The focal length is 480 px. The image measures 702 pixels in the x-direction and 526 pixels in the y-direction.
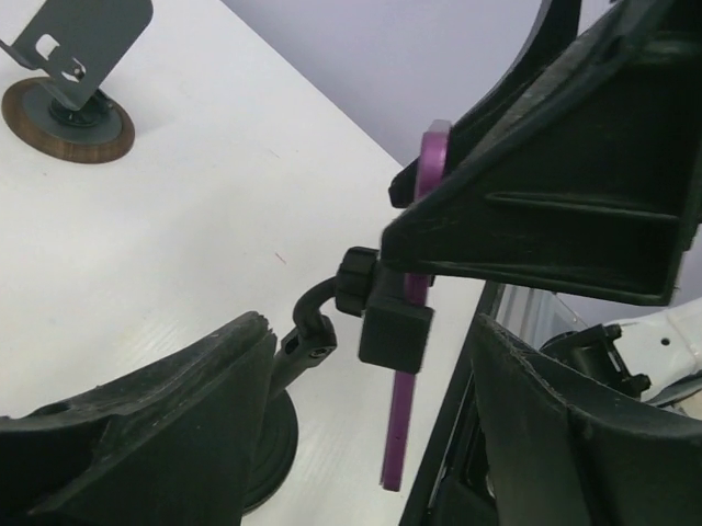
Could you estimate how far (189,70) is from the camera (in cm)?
54.7

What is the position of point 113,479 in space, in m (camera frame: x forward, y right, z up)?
(0.067, -0.032, -0.030)

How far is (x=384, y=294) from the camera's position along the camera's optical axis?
16.0 cm

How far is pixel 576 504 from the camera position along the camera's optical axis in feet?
0.20

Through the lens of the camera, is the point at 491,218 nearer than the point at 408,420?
Yes

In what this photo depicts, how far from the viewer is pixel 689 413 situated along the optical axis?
2.317ft

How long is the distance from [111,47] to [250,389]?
1.085ft

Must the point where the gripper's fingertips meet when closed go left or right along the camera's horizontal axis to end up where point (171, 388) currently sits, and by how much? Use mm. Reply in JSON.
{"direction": "left", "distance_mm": 38}

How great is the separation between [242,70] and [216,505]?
591 mm

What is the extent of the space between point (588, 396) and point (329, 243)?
0.44 metres

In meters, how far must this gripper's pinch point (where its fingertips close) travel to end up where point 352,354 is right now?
0.29

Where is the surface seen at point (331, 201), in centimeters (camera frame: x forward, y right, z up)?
(55.2, -2.1, 7.1)

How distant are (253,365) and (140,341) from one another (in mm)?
246

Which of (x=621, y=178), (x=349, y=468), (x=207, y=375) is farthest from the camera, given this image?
(x=349, y=468)

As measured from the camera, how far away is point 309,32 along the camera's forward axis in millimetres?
687

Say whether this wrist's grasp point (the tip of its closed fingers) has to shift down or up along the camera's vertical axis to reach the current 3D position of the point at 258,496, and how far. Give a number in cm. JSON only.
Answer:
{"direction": "down", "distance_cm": 13.6}

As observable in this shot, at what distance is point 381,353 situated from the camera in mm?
162

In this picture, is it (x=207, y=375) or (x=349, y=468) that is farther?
(x=349, y=468)

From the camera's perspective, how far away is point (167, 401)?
8.3 cm

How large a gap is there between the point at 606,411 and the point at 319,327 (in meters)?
0.14

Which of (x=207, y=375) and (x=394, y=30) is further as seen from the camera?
(x=394, y=30)

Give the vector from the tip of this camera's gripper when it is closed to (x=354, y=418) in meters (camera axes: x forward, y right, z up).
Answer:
(0.249, -0.002, -0.112)

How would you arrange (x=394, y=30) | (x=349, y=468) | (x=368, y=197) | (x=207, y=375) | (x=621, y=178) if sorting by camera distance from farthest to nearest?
(x=394, y=30) > (x=368, y=197) > (x=349, y=468) > (x=621, y=178) > (x=207, y=375)

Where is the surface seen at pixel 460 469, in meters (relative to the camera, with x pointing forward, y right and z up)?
(0.415, 0.098, -0.184)

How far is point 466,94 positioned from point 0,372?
1.912 ft

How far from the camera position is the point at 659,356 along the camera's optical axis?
36.5 centimetres

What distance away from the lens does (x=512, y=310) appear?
24.95 inches
